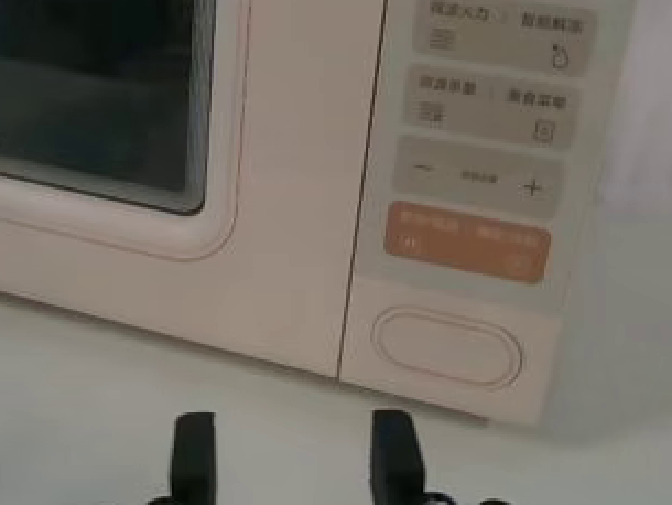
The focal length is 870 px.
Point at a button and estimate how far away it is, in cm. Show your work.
Position in the image: (452, 347)
Edge pixels: (372, 332), (521, 362)
Span in pixels = √((521 - 372)² + (362 - 332)²) = 152 px
Actual span ≈ 5.8 cm
Distance = focal length · actual span / span in pixels = 870 · 5.8 / 152 = 33.2 cm
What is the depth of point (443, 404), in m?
0.35
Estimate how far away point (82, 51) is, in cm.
35.3
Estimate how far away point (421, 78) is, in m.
0.30
